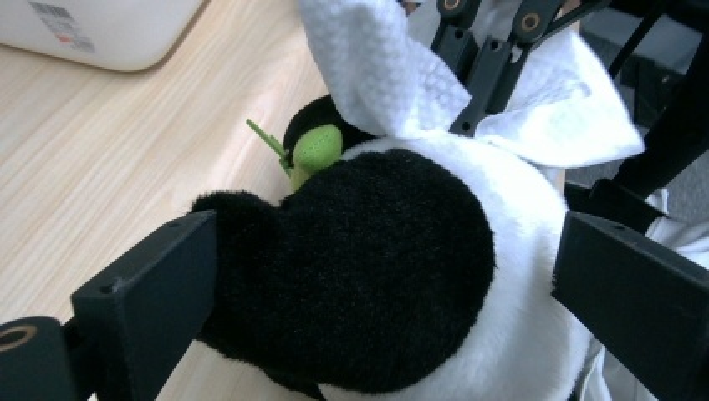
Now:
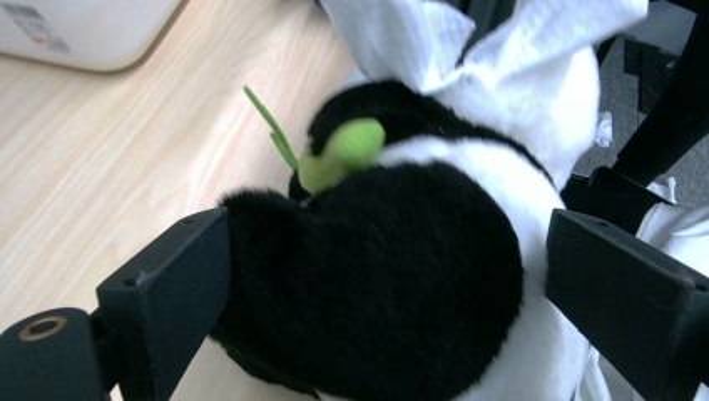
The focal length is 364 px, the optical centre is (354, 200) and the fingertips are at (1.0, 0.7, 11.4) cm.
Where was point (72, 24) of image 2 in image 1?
[100, 25]
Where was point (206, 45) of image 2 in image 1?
[227, 49]
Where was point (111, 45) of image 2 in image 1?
[134, 46]
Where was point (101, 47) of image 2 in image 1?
[125, 48]
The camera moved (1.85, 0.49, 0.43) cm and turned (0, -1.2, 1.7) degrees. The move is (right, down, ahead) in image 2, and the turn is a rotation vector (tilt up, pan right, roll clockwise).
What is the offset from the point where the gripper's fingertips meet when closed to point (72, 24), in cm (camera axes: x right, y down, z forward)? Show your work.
Match in image 1: (100, 25)
Lens distortion: small
Corrected for the turn = (100, 25) rotated by (0, 1.2, -1.7) degrees = (106, 35)
Shift in x = 106 - 72 = 34 px
Pixels from centre = 106 - 354 = -248 px
Depth = (focal length * move right - pixels from centre * move ahead) / shift = (364 * 1.85 - (-248) * 0.43) / 34 = (673.4 - (-106.64)) / 34 = 780.04 / 34 = 22.9 cm
Right of the camera: about -17.9 cm
Down from the camera: about -11.2 cm
Offset = (right, down, depth) - fingertips = (-17.9, -11.2, 22.9) - (1.0, 0.7, 11.4) = (-18.9, -11.9, 11.5) cm
Between the fingers? no
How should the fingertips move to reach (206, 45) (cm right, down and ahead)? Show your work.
Match in image 1: (227, 49)
Lens distortion: small
Corrected for the turn = (227, 49) rotated by (0, 1.2, -1.7) degrees = (231, 54)
Shift in x = 231 - 206 = 25 px
Pixels from centre = 231 - 354 = -123 px
Depth = (focal length * move right - pixels from centre * move ahead) / shift = (364 * 1.85 - (-123) * 0.43) / 25 = (673.4 - (-52.89)) / 25 = 726.29 / 25 = 29.1 cm
Right of the camera: about -11.9 cm
Down from the camera: about -12.5 cm
Offset = (right, down, depth) - fingertips = (-11.9, -12.5, 29.1) - (1.0, 0.7, 11.4) = (-12.9, -13.2, 17.7) cm
Between the fingers? no
